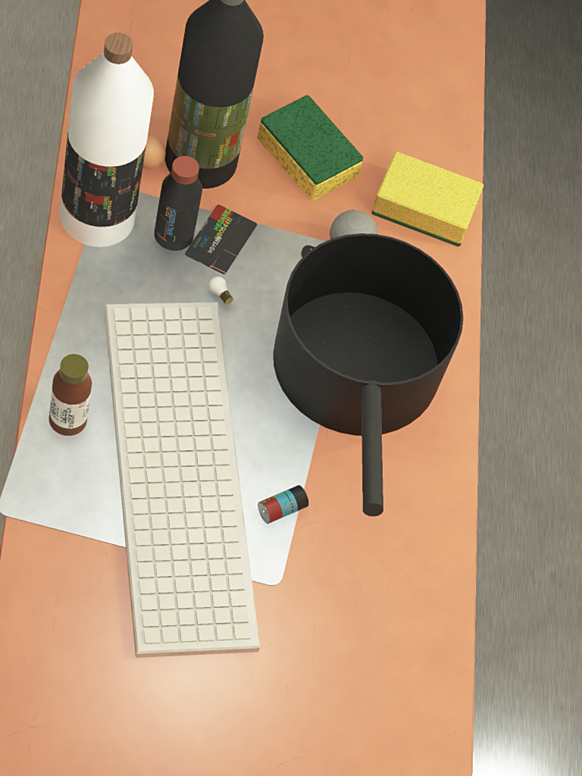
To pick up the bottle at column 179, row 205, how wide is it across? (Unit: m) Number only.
0.05
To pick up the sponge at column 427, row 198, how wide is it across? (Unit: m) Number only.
0.11
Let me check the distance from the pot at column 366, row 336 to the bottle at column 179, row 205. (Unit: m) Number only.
0.26
